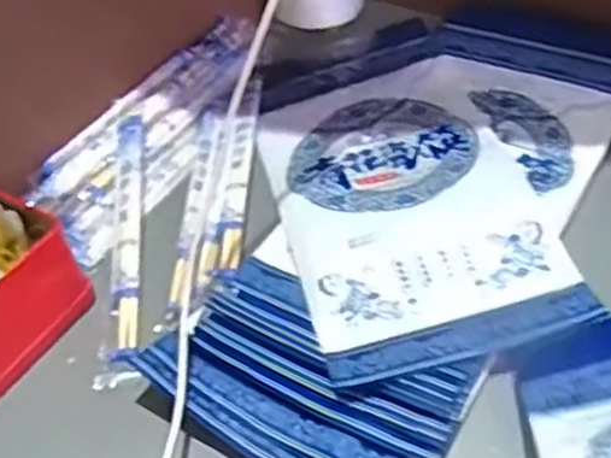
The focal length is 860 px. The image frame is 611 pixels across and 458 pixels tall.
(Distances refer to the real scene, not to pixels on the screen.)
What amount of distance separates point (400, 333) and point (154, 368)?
134 millimetres

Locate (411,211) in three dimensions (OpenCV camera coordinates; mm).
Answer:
(64, -11, 520)

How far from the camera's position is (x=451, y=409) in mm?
429

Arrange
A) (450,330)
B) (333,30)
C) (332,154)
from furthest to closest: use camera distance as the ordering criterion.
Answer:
(333,30) → (332,154) → (450,330)

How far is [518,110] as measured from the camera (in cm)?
59.0

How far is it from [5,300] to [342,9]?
374 millimetres

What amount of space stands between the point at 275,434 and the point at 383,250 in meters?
0.128

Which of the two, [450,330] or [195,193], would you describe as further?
[195,193]

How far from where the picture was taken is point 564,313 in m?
0.460

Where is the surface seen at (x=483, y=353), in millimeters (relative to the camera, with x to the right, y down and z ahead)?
(93, 65, 449)

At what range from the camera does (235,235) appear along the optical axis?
539 mm

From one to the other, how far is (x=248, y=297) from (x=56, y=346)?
0.115 meters

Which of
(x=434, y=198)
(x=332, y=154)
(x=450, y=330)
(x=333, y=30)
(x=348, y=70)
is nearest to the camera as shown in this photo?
(x=450, y=330)

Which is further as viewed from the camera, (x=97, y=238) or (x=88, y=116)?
(x=88, y=116)

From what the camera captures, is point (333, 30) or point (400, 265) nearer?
point (400, 265)

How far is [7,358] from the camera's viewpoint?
480 mm

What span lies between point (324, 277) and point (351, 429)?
9.5 centimetres

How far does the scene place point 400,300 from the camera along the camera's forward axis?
481mm

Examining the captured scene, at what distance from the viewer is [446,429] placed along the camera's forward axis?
1.391 ft

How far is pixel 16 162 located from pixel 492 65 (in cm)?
33.6

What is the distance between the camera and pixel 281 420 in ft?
1.450

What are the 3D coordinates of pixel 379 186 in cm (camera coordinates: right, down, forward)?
(4.6, -2.7, 54.4)

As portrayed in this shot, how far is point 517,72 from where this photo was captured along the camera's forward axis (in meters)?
0.608
